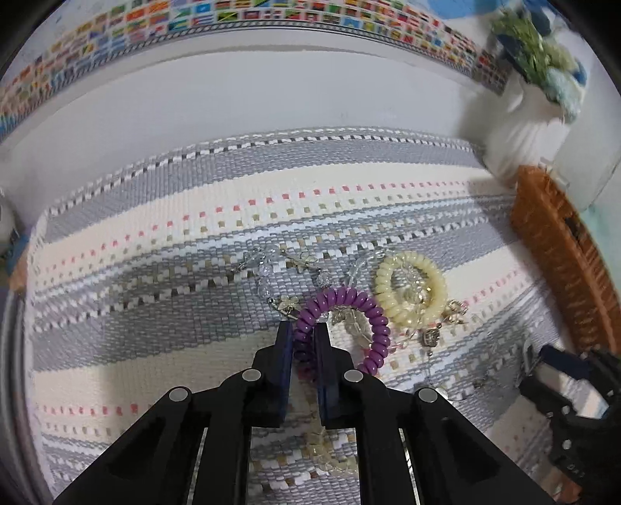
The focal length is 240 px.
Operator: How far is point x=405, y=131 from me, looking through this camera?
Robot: 25.4 cm
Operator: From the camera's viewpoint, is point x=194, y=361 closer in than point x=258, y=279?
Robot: yes
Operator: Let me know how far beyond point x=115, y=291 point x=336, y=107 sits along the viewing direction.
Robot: 9.0 cm
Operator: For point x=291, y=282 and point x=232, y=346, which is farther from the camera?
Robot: point x=291, y=282
